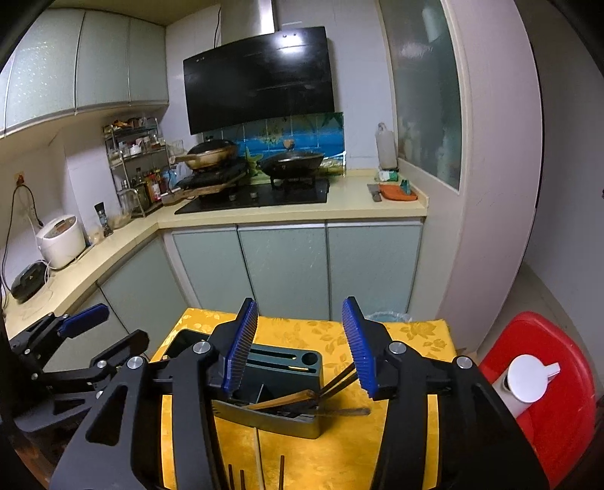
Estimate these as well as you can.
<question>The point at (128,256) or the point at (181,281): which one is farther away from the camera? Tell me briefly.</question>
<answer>The point at (181,281) is further away.</answer>
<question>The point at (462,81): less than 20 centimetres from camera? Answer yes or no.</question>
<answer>No</answer>
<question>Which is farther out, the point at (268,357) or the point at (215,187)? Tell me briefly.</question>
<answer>The point at (215,187) is the more distant one.</answer>
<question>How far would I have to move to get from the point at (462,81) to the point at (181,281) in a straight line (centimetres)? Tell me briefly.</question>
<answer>144.7 centimetres</answer>
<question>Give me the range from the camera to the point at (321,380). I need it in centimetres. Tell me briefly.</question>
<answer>About 24.4 centimetres.</answer>
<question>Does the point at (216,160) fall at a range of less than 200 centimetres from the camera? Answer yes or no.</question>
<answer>Yes</answer>
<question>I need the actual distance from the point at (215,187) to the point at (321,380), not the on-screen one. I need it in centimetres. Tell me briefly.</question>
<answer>Estimated: 94.3 centimetres.</answer>
